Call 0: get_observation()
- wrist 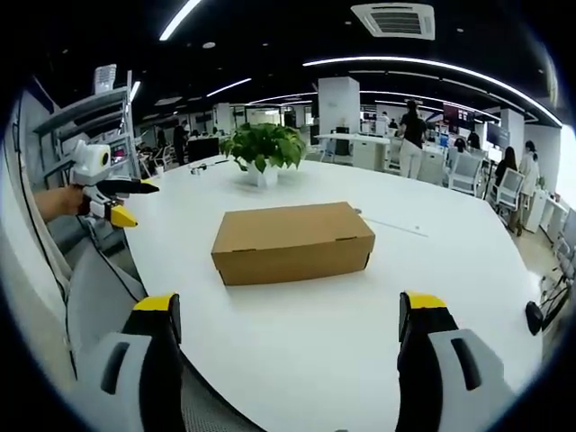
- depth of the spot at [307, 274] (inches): 13.8
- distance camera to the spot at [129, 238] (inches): 19.9
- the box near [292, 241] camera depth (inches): 12.6
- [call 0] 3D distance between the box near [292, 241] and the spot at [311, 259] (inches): 1.9
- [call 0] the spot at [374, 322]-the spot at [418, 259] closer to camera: spot at [374, 322]
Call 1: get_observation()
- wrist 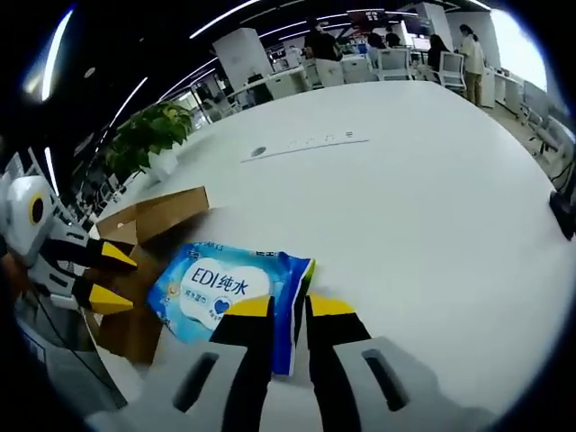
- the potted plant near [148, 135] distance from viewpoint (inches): 18.7
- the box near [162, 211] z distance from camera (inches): 8.5
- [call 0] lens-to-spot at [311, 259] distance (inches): 13.0
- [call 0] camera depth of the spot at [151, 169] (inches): 164.2
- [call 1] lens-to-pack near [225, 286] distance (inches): 6.3
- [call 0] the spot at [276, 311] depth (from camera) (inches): 11.6
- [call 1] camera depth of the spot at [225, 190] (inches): 14.2
